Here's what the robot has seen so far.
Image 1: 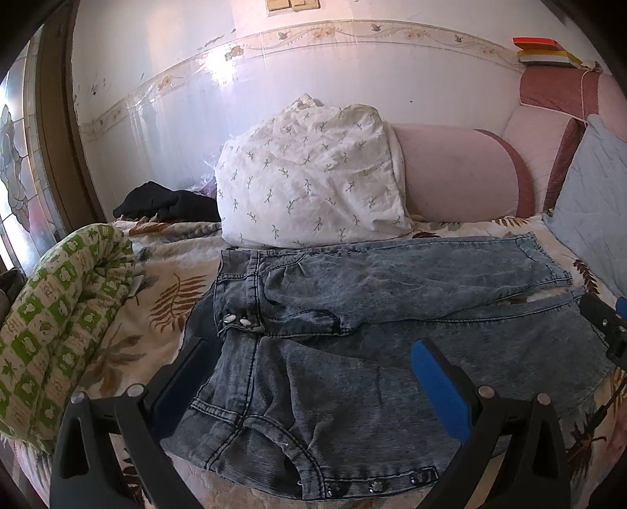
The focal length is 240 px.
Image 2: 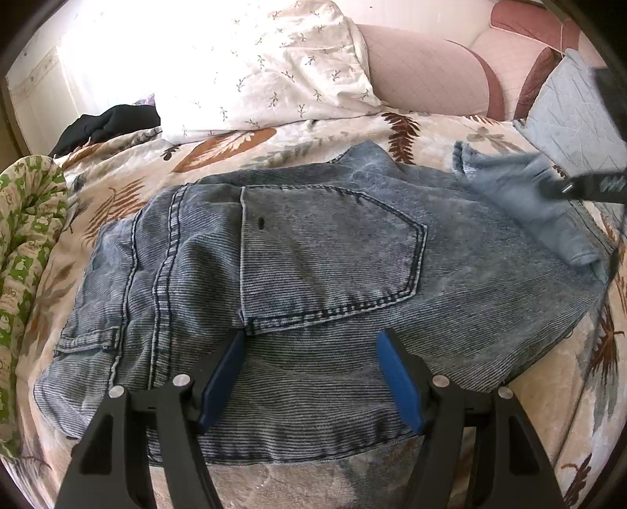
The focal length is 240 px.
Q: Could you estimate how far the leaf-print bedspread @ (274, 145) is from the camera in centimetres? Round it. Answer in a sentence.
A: It's 28 centimeters away.
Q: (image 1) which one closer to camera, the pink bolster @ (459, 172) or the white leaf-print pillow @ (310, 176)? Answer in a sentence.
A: That would be the white leaf-print pillow.
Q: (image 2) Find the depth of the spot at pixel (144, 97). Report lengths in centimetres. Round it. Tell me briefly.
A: About 34 centimeters from the camera.
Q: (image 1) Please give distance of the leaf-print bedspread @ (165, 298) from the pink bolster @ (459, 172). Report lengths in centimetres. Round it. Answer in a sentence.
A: It's about 72 centimeters.
